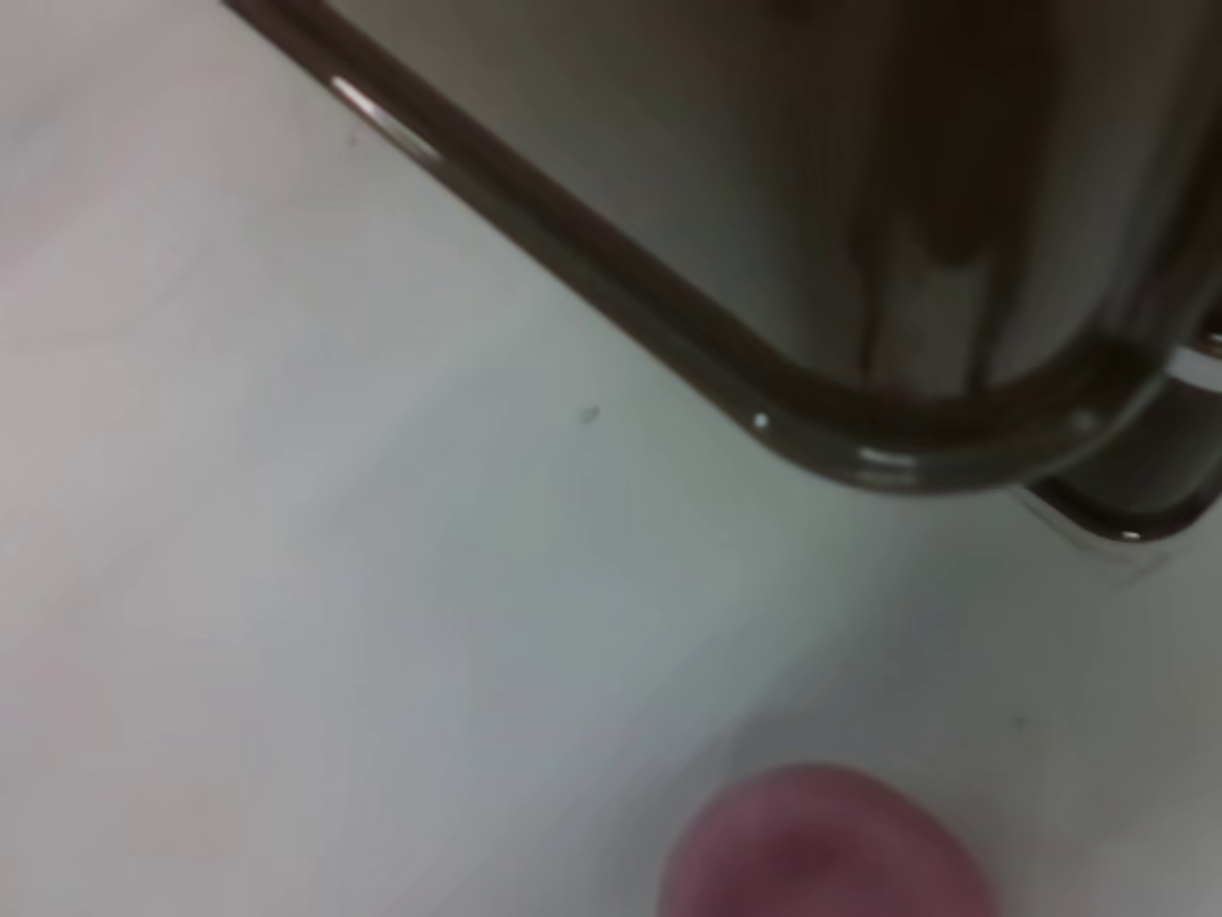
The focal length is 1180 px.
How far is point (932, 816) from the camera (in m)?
0.261
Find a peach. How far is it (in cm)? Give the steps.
Position in the image: (831, 849)
Edge pixels: (678, 840), (959, 840)
Apparent size = 959 - 678 = 281 px
Physical size ≈ 6.1 cm
Distance = focal length · physical size / apparent size = 1180 · 6.1 / 281 = 25.6 cm
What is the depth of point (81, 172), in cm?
37.3
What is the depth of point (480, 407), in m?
0.318
